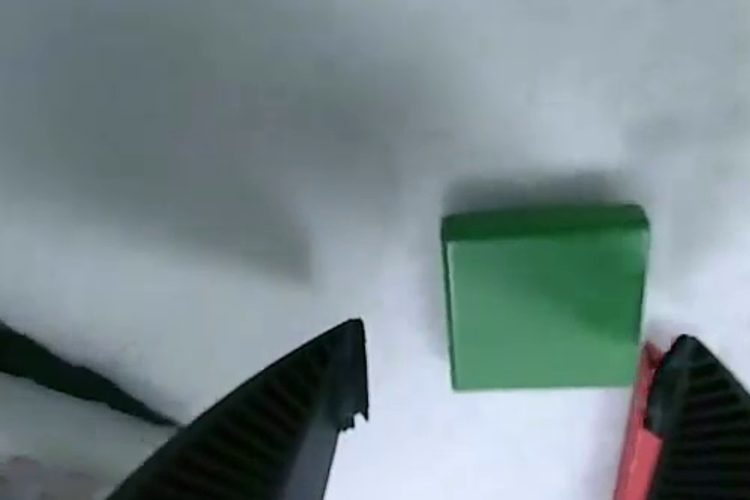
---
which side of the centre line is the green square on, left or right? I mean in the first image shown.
right
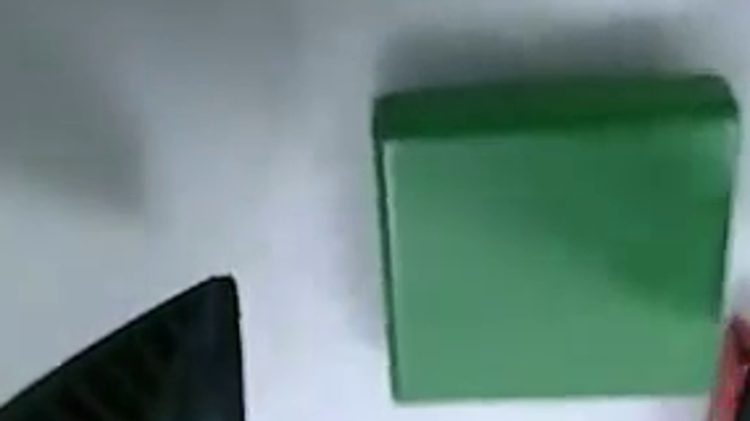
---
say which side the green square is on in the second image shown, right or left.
right
